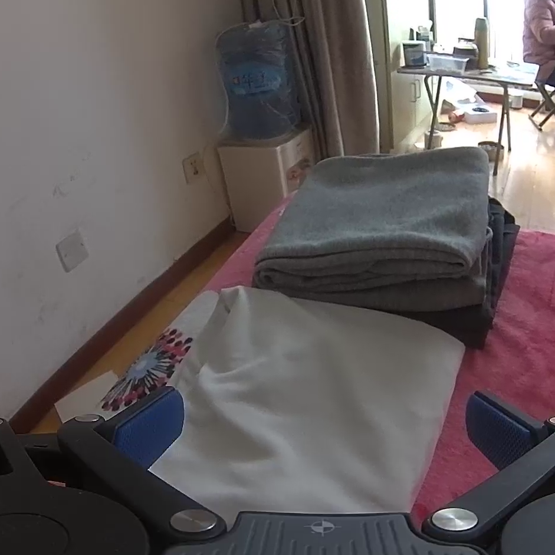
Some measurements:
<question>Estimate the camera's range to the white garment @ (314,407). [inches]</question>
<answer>11.1 in, roughly.</answer>
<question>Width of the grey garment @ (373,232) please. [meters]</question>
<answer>I'd put it at 0.197 m.</answer>
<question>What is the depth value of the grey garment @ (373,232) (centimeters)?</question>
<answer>Around 36.9 cm.</answer>
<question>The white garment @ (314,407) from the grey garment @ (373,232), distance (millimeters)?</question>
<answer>approx 160 mm</answer>
